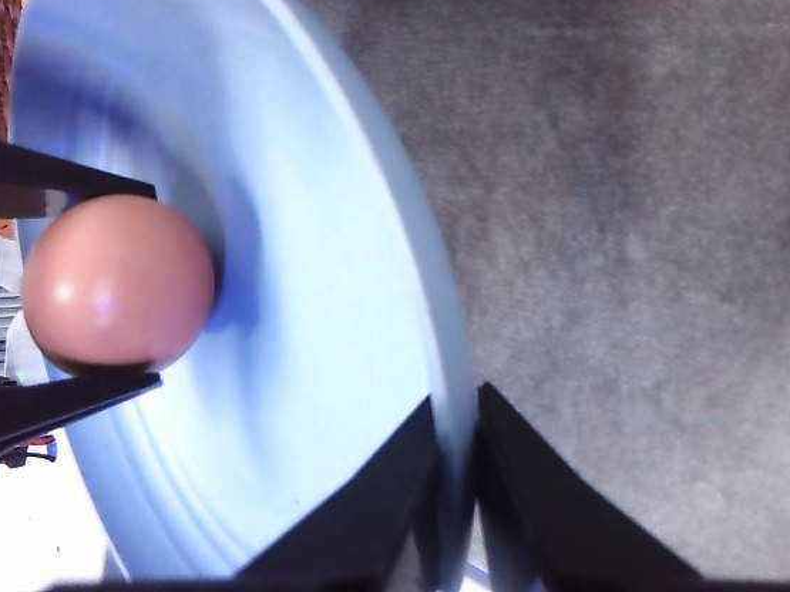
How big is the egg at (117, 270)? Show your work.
Real size ≈ 4.5 cm
Edges: (114, 195), (121, 366)
Size in pixels = √((121 − 114)² + (366 − 195)²) = 171 px
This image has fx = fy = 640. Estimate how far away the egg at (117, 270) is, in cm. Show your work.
Depth = focal length × real size ÷ size in pixels = 640 × 4.5 ÷ 171 = 16.8 cm
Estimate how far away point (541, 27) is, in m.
0.218
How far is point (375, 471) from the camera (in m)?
0.088
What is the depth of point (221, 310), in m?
0.195
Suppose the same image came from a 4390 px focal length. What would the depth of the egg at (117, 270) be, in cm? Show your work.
Depth = focal length × real size ÷ size in pixels = 4390 × 4.5 ÷ 171 = 115.5 cm
